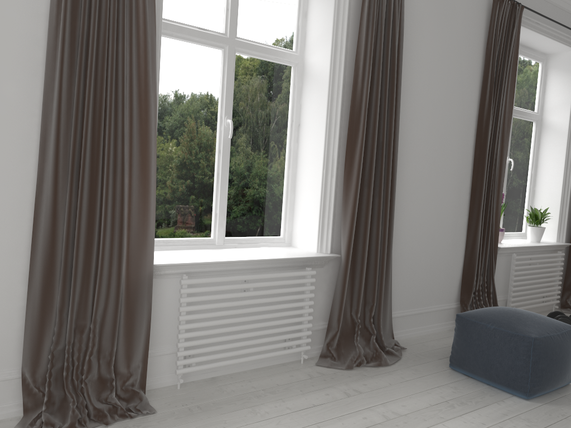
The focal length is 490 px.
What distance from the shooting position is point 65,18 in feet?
6.86

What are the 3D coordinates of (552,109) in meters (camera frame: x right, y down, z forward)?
(2.76, -1.08, 5.11)

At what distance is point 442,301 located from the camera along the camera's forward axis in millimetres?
3998

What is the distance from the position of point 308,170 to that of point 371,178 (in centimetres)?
43

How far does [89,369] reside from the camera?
2.26 metres

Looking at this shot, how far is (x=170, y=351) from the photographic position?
2644 millimetres

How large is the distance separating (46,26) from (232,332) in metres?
1.82

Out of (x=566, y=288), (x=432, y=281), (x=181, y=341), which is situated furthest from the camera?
(x=566, y=288)

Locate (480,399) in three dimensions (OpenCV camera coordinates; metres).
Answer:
(1.08, 1.03, 2.74)

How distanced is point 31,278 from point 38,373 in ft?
1.38

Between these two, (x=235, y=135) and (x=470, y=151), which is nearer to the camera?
(x=235, y=135)

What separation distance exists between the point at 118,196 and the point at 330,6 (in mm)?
1840

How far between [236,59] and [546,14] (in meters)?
3.10

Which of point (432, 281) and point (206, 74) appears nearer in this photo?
point (206, 74)

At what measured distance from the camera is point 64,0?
2.08 metres

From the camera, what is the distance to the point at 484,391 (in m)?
2.85

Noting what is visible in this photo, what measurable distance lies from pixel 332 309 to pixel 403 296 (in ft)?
2.56

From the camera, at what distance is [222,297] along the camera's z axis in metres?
2.68

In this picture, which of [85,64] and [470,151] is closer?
[85,64]

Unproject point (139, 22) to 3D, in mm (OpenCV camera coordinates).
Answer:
(-675, -889, 2289)

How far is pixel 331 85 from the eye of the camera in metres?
3.15

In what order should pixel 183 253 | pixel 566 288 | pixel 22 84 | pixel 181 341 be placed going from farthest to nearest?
pixel 566 288
pixel 183 253
pixel 181 341
pixel 22 84

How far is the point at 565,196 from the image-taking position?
503cm
